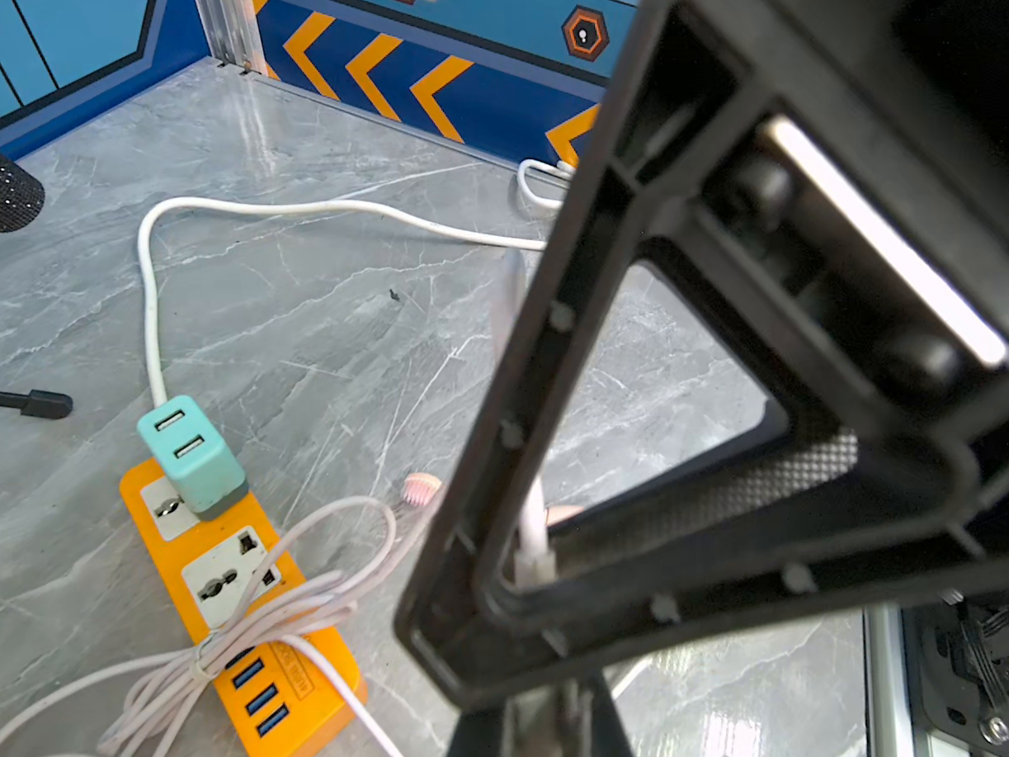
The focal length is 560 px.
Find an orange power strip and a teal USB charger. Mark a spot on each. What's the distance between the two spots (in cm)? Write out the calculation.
Orange power strip: pixel (298, 681), depth ≈ 24.3 cm
Teal USB charger: pixel (190, 456), depth ≈ 25.1 cm
Difference in the image plane ≈ 10.4 cm
Depth difference = 25.1 − 24.3 = 0.8 cm
Distance = √(difference in the image plane² + depth difference²) = √(10.4² + 0.8²) = 10.4 cm
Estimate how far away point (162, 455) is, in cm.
25.0
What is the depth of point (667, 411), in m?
0.400
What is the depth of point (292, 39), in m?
0.639
